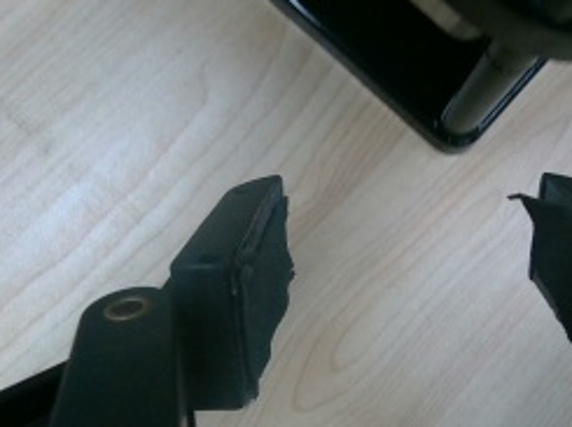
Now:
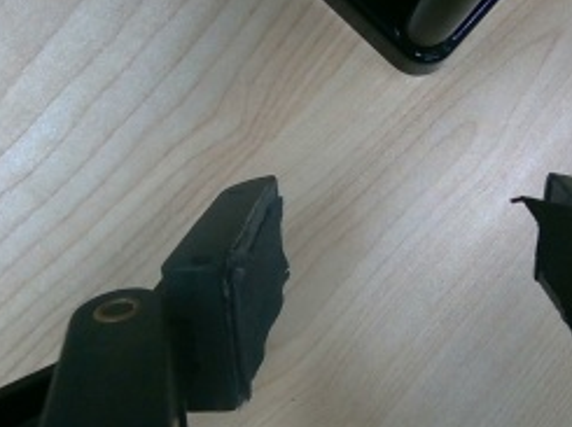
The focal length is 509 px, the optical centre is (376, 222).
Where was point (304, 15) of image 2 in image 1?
[364, 111]
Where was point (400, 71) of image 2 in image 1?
[439, 151]
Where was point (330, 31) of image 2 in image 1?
[383, 123]
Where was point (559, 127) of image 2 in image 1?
hidden
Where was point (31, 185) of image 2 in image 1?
[162, 240]
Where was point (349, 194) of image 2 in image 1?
[397, 249]
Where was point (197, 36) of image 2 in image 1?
[284, 129]
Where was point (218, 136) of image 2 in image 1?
[297, 203]
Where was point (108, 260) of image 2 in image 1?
hidden
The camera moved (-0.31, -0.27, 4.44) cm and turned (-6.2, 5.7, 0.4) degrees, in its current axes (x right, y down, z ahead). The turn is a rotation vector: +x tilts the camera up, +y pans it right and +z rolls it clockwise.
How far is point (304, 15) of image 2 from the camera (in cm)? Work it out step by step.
Same point in image 1: (364, 111)
Lens distortion: small
Without the rotation = (364, 111) rotated by (6.2, -5.7, -0.4) degrees = (311, 51)
Disparity in y = 51 − 15 = 36 px
Pixels from centre = 51 − 222 = -171 px
Depth = (focal length × move down − pixels from centre × move ahead) / disparity = (509 × (-0.27) − (-171) × 4.44) / 36 = (-137.43 − (-759.24)) / 36 = 621.81 / 36 = 17.3 cm
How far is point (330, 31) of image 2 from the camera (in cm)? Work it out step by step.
Same point in image 1: (383, 123)
Lens distortion: small
Without the rotation = (383, 123) rotated by (6.2, -5.7, -0.4) degrees = (331, 64)
Disparity in y = 64 − 31 = 33 px
Pixels from centre = 64 − 222 = -158 px
Depth = (focal length × move down − pixels from centre × move ahead) / disparity = (509 × (-0.27) − (-158) × 4.44) / 33 = (-137.43 − (-701.52)) / 33 = 564.09 / 33 = 17.1 cm
